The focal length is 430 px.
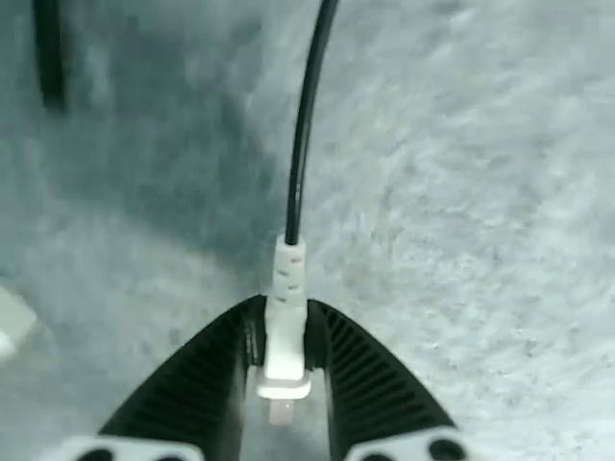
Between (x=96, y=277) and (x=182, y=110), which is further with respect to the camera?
(x=96, y=277)

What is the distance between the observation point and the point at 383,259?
0.136 meters

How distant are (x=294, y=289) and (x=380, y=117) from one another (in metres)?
0.052

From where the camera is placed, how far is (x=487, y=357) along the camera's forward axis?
6.06 inches

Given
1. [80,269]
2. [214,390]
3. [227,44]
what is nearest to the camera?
[214,390]

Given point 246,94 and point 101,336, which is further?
point 101,336

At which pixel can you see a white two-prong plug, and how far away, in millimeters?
(280, 331), 115 millimeters

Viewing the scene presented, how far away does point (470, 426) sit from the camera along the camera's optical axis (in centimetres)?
16.9

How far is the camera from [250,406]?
16.6cm

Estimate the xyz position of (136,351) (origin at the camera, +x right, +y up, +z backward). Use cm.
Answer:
(-6.4, -4.2, -15.2)

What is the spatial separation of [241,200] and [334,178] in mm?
28

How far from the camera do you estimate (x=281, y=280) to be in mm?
114

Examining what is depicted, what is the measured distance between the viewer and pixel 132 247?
0.135m

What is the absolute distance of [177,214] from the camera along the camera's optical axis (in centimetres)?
13.0

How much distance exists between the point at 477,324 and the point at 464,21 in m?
0.094

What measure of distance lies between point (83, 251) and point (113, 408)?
0.067 metres

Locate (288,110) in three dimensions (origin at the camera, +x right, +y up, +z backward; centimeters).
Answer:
(-0.8, 3.3, -11.8)

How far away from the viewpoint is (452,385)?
160mm
